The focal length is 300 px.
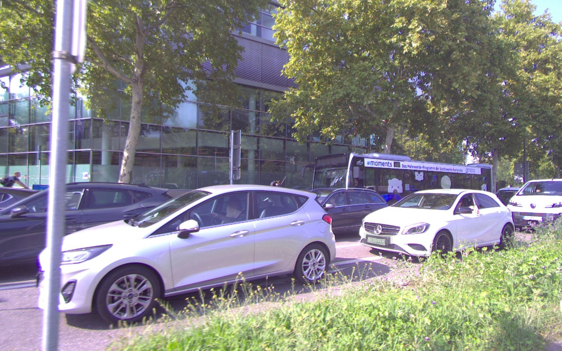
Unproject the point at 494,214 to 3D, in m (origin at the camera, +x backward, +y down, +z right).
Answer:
(-7.26, 0.89, 5.08)

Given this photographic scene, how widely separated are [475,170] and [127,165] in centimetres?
1829

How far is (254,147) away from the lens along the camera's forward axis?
32088 millimetres

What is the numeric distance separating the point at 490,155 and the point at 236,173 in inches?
995

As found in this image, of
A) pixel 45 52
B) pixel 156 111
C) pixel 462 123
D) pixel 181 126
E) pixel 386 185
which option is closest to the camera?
pixel 45 52

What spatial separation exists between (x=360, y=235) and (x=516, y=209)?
747 cm

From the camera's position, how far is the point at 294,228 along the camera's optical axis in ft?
14.6

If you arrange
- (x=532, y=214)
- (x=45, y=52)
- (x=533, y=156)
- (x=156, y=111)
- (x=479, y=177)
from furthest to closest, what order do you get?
(x=533, y=156) → (x=479, y=177) → (x=156, y=111) → (x=532, y=214) → (x=45, y=52)

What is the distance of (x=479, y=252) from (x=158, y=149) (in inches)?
788

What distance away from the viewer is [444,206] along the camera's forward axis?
6.34 m

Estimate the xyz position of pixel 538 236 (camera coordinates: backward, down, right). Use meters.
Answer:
(-5.99, 1.15, 5.07)

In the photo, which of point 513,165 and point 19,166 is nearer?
point 19,166

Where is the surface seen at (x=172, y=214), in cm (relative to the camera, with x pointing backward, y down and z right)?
(-363, 46, -129)

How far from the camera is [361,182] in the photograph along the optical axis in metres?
13.6

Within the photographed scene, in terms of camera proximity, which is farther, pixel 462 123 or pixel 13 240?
pixel 462 123

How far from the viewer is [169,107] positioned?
1586 cm

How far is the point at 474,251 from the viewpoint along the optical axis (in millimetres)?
7107

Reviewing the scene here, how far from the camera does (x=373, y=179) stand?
13296 millimetres

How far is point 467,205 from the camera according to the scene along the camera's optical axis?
23.4 feet

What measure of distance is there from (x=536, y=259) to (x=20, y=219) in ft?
26.9

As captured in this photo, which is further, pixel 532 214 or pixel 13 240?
pixel 532 214

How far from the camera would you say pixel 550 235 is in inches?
256

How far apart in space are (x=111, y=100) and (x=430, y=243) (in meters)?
14.3
